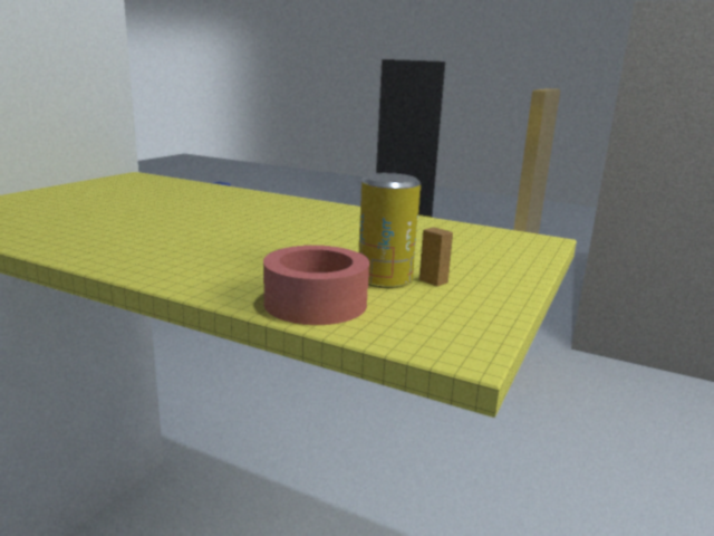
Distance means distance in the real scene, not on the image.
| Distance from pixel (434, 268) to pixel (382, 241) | 3 in |
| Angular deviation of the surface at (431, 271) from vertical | 0° |
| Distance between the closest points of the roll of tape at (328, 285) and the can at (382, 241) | 1 in |
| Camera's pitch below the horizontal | 19° |
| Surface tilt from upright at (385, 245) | 0° |
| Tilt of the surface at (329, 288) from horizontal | 90° |
